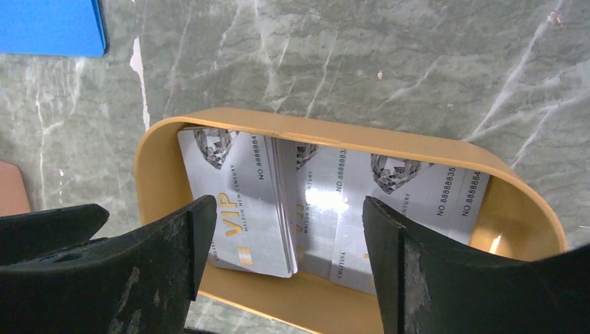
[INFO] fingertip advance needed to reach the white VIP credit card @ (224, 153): 0.024 metres
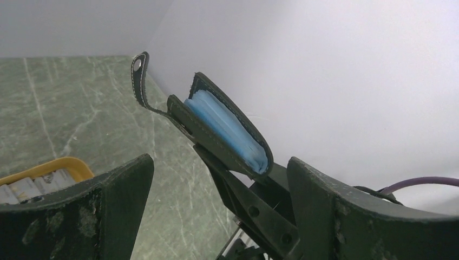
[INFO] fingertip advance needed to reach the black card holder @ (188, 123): 0.017 metres
